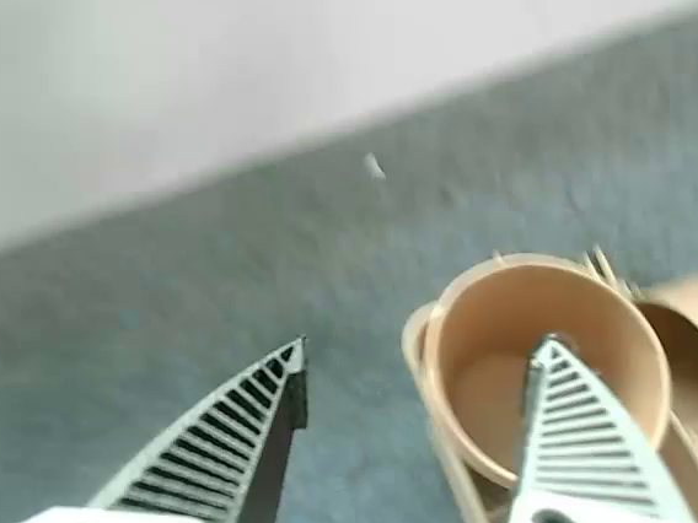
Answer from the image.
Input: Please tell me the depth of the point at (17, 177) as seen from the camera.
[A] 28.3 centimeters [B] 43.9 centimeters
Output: [B] 43.9 centimeters
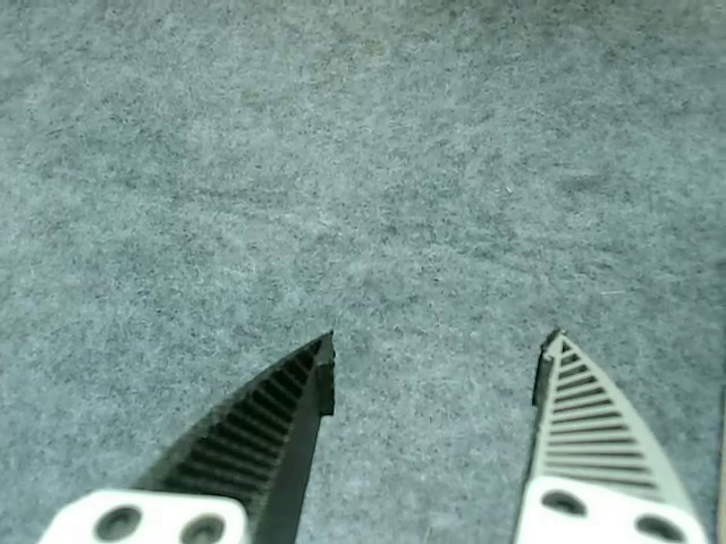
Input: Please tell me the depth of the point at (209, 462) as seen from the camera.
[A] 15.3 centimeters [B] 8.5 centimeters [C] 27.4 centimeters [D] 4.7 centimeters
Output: [B] 8.5 centimeters
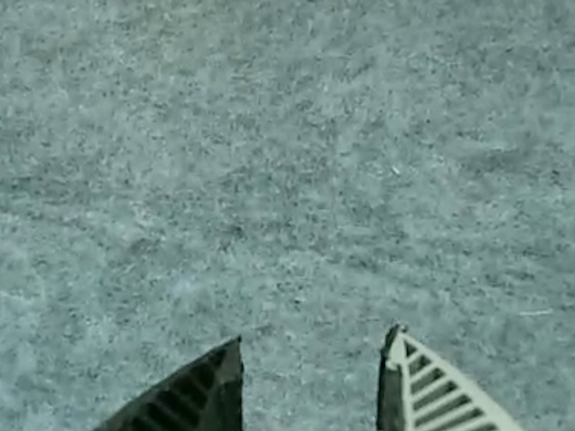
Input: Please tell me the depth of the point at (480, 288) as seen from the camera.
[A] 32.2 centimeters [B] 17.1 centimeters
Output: [B] 17.1 centimeters
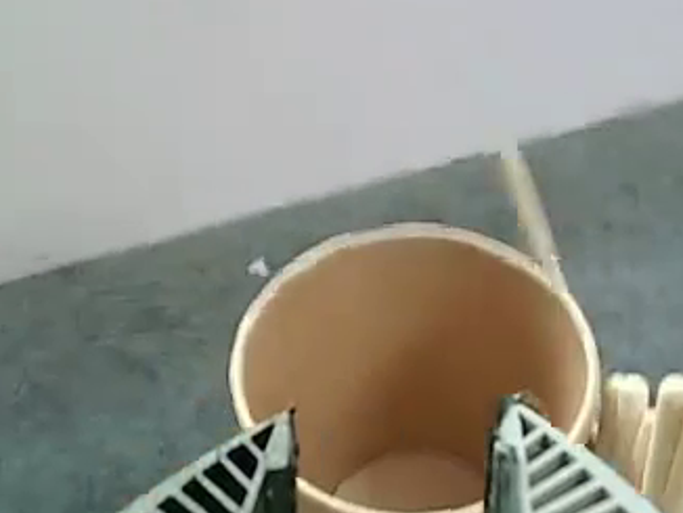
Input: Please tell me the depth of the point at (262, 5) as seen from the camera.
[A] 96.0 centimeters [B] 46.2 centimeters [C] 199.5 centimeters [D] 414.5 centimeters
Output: [B] 46.2 centimeters
